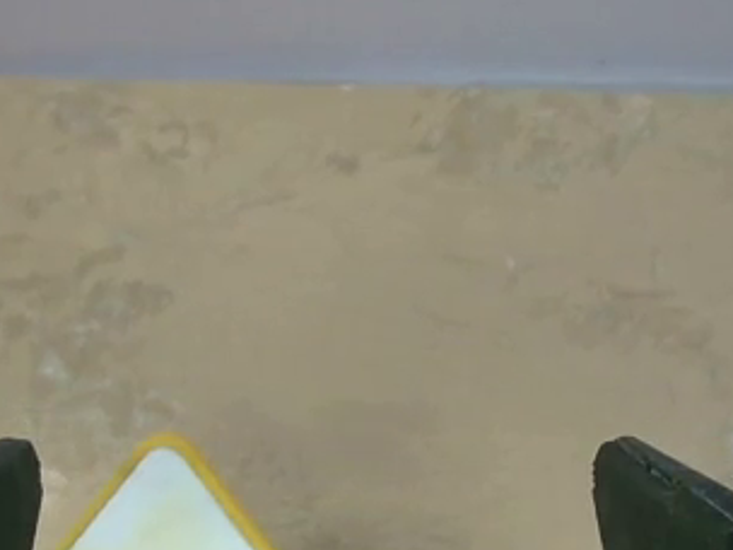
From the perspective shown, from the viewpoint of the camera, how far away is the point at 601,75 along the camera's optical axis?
0.682 metres

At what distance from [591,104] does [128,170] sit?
12.80 inches

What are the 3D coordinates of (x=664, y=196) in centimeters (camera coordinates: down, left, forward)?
(-5.0, -19.3, 63.0)

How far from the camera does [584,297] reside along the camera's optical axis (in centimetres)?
59.5

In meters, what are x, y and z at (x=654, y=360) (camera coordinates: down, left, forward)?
(0.052, -0.171, 0.570)

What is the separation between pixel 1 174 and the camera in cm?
67.4

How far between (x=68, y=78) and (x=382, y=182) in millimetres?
259

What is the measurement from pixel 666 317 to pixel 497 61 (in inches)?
8.64

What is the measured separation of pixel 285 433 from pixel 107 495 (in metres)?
0.157

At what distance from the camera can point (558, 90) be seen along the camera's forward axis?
68.2 centimetres

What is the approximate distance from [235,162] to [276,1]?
111 mm

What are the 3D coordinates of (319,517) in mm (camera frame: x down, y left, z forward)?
(139, 27, 532)

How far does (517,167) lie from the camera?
0.649 metres

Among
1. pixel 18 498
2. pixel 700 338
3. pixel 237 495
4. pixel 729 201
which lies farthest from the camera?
pixel 729 201

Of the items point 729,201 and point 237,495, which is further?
point 729,201

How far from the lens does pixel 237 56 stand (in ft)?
2.293

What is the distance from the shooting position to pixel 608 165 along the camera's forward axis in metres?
0.646

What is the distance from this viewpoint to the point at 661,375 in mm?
565

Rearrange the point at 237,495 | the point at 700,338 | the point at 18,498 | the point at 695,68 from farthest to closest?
the point at 695,68 → the point at 700,338 → the point at 237,495 → the point at 18,498

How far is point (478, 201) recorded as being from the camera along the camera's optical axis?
0.637 m

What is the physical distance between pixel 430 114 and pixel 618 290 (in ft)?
0.603

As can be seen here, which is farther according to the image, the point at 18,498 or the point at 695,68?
the point at 695,68

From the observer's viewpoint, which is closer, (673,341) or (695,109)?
(673,341)
